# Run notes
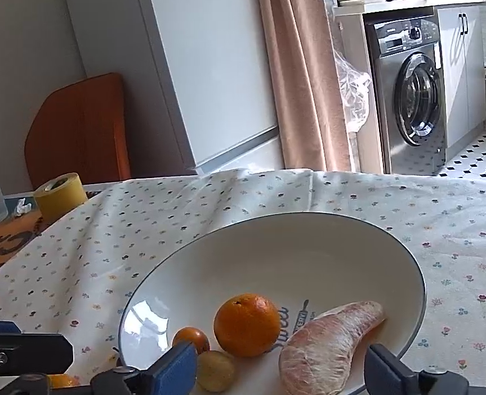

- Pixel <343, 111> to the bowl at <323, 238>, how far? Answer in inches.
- Approximately 42.8 inches
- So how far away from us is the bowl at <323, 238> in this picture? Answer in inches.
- Approximately 13.2 inches
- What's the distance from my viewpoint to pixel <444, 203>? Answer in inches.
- Approximately 15.5 inches
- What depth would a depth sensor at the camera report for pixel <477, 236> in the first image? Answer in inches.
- Approximately 13.0 inches
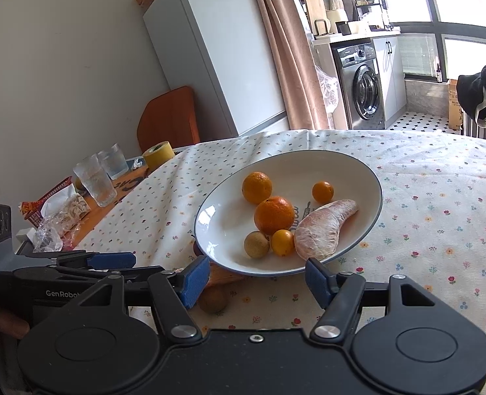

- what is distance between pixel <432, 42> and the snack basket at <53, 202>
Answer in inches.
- Approximately 119.3 inches
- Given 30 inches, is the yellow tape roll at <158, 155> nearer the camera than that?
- Yes
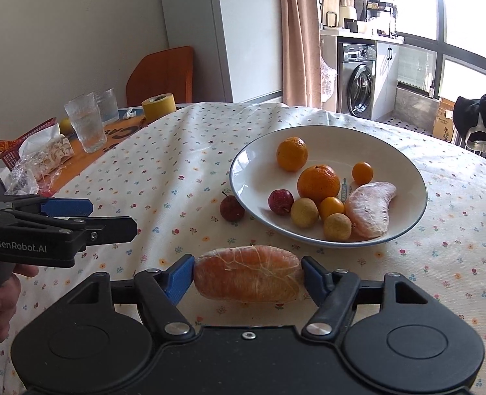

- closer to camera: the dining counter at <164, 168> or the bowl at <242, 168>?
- The bowl
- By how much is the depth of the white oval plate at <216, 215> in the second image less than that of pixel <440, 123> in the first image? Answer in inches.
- 63.9 inches
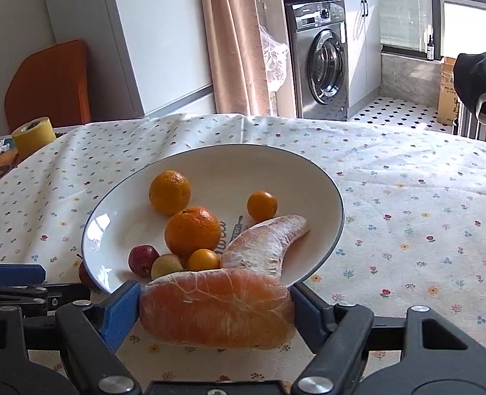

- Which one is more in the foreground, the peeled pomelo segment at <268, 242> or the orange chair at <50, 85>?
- The peeled pomelo segment
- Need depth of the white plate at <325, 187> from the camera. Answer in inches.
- Approximately 10.7 inches
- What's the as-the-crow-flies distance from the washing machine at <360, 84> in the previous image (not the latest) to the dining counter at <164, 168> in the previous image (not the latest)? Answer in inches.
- Approximately 69.6 inches
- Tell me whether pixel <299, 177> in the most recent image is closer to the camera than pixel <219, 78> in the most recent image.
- Yes
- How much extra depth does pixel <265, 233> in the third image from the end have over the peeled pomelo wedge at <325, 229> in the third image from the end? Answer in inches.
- Approximately 1.5 inches
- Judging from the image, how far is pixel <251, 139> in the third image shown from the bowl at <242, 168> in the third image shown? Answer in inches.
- Approximately 5.3 inches
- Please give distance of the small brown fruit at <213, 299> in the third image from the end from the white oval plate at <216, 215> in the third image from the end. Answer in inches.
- Approximately 4.6 inches
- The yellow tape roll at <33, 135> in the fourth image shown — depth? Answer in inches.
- Approximately 20.0 inches
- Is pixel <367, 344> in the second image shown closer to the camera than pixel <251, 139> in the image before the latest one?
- Yes
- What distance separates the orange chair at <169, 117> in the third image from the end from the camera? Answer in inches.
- Approximately 47.3 inches
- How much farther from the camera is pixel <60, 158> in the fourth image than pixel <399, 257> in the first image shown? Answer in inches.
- 7.2 inches
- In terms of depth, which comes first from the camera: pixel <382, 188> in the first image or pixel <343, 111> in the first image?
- Pixel <382, 188> in the first image
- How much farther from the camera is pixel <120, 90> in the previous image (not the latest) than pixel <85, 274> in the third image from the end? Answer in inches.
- 38.5 inches
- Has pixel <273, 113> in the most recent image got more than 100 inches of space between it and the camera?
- No
